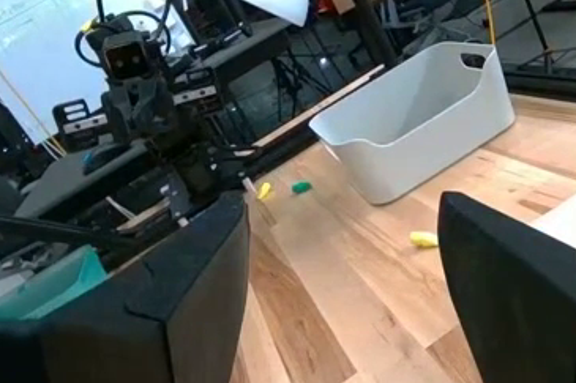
Q: Give the distance from the end effector fingertips to the white bin @ (463, 103).
A: around 16.6 inches
